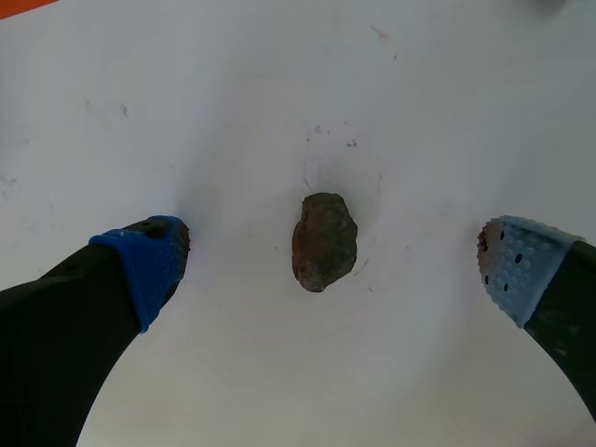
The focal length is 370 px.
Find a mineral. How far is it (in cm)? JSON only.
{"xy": [323, 240], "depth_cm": 10.3}
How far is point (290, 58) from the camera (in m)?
0.10
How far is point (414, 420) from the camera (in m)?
0.15
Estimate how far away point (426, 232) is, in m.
0.12
